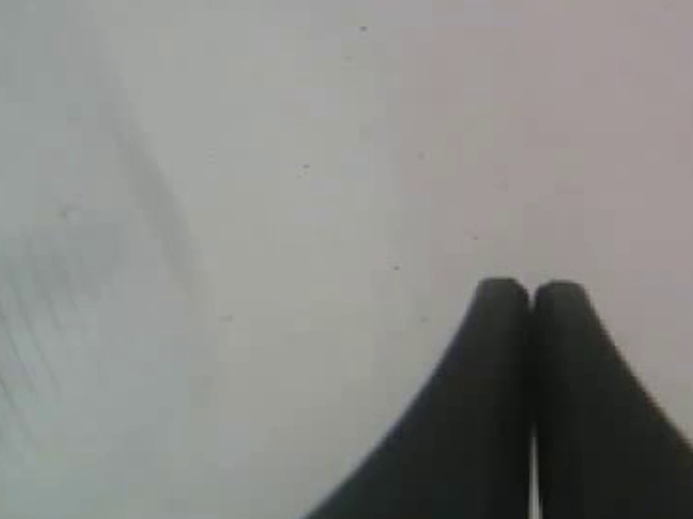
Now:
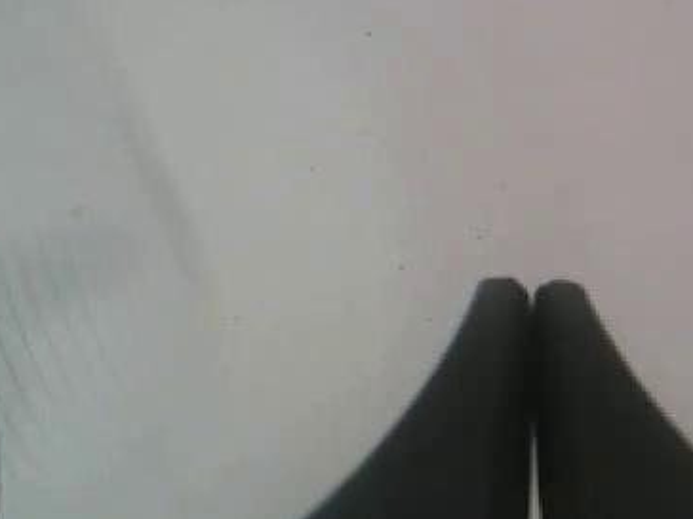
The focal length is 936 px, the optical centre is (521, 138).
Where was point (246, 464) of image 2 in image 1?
[238, 467]
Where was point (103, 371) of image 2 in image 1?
[92, 372]
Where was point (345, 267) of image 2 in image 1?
[339, 267]
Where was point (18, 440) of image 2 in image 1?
[4, 442]
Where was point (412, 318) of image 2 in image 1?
[407, 319]
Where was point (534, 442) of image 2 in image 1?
on the gripper
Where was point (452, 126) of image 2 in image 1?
[448, 124]
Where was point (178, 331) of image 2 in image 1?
[168, 332]
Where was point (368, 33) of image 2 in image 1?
[363, 29]
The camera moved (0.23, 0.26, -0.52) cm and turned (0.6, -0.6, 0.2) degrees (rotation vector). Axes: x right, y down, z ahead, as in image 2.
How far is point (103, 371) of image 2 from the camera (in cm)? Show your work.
In image 1: (92, 372)
Lens distortion: small
Without the rotation = (92, 372) rotated by (-0.6, 0.6, -0.2) degrees = (104, 383)
Shift in y = 383 - 371 = 12 px
Pixels from centre = 383 - 138 = 245 px
Depth = (focal length * move down - pixels from centre * move ahead) / shift = (936 * 0.26 - 245 * (-0.52)) / 12 = (243.36 - (-127.4)) / 12 = 370.76 / 12 = 30.9 cm
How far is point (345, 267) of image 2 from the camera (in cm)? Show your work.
In image 1: (339, 267)
Lens distortion: small
Without the rotation = (339, 267) rotated by (-0.6, 0.6, -0.2) degrees = (349, 277)
Shift in y = 277 - 267 = 10 px
Pixels from centre = 277 - 138 = 139 px
Depth = (focal length * move down - pixels from centre * move ahead) / shift = (936 * 0.26 - 139 * (-0.52)) / 10 = (243.36 - (-72.28)) / 10 = 315.64 / 10 = 31.6 cm
